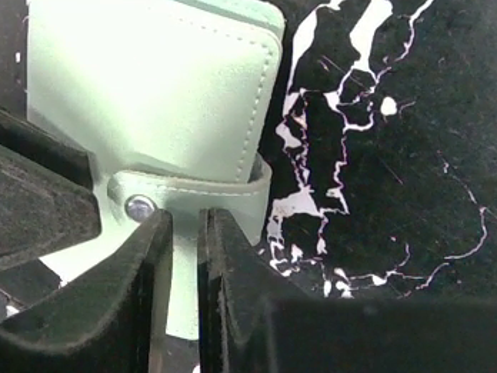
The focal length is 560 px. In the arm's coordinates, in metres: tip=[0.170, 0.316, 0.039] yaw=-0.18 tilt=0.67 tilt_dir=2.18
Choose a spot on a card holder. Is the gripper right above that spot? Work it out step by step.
Card holder: at (150, 65)
Going straight down, the gripper lands at: (190, 213)
Gap right in the image ~ -0.013 m
Gap up in the image ~ 0.038 m
Image right, in the arm's axes = (cos(yaw), sin(yaw)) = (cos(-0.18), sin(-0.18)) = (0.984, -0.179)
Image up, in the arm's axes = (-sin(yaw), cos(yaw)) = (0.179, 0.984)
Move = gap right * image right + gap up * image up = -0.013 * (0.984, -0.179) + 0.038 * (0.179, 0.984) = (-0.006, 0.040) m
Goal = tip + move = (0.170, 0.316) + (-0.006, 0.040) = (0.164, 0.356) m
Distance to move = sqrt((-0.006)**2 + 0.040**2) = 0.040 m
Lined up (within 0.02 m)? 0.040 >= 0.02, so no
